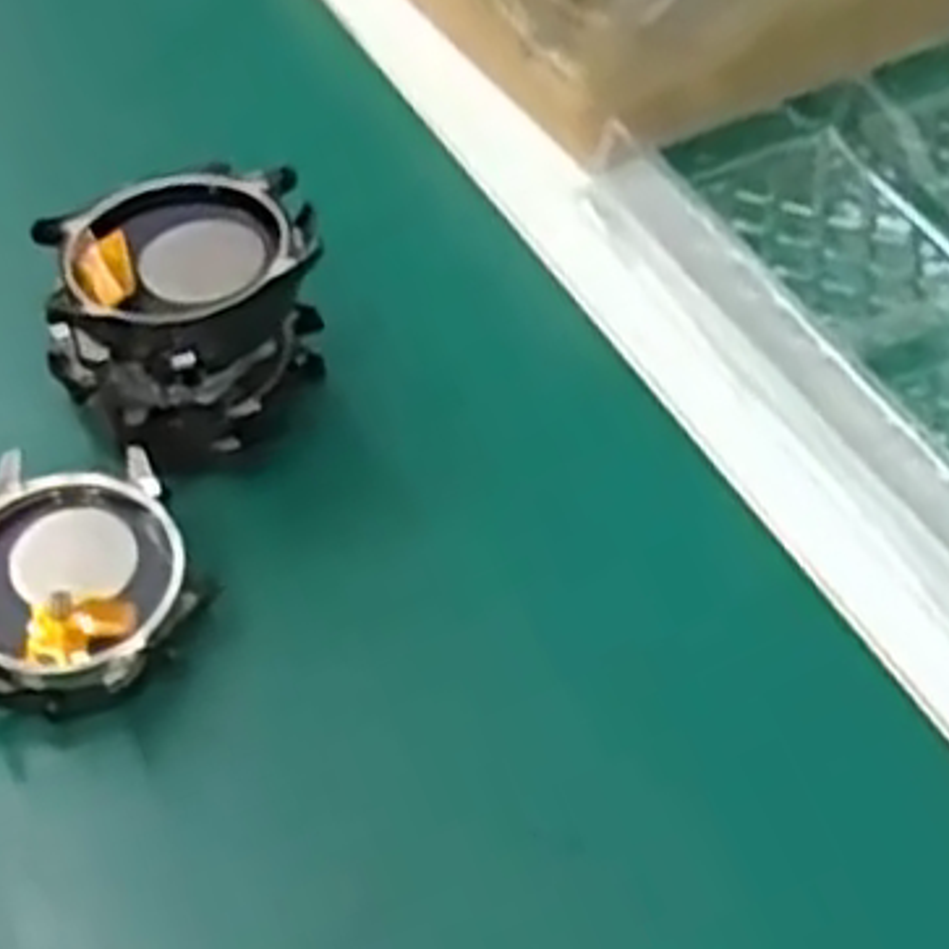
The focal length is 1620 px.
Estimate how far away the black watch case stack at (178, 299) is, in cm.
33.3
